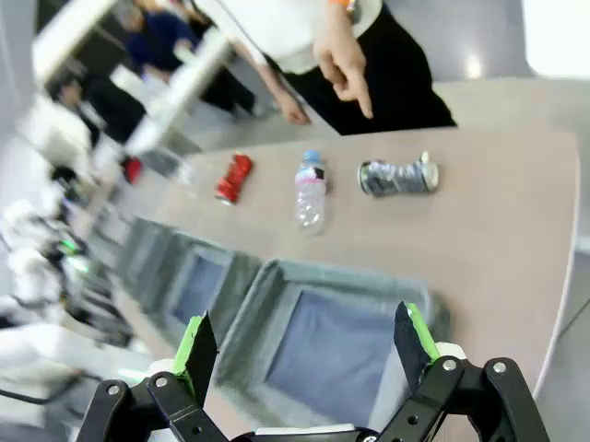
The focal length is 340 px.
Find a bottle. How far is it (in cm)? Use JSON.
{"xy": [310, 180], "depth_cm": 58.0}
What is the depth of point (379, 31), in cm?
63.5
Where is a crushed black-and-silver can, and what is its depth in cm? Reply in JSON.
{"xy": [382, 179], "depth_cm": 48.1}
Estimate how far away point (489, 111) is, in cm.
141.8
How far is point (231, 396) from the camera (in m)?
0.426
